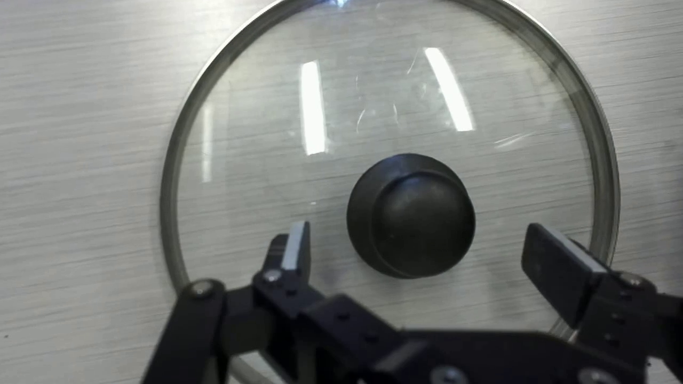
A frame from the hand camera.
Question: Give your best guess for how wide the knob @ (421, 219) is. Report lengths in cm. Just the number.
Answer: 5.8

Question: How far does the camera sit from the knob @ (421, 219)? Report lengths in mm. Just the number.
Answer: 168

